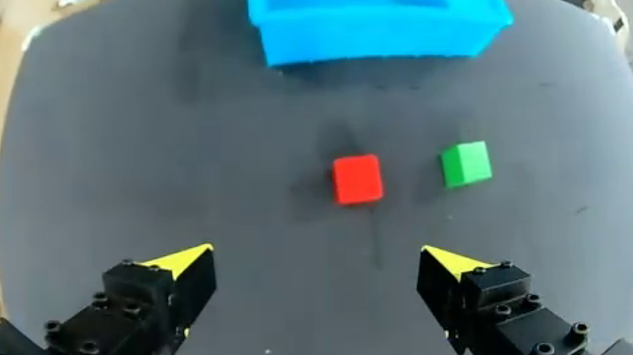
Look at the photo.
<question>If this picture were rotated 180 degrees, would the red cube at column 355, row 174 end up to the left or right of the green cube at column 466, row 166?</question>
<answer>right</answer>
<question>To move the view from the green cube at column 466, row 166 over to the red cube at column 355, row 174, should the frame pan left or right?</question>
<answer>left</answer>
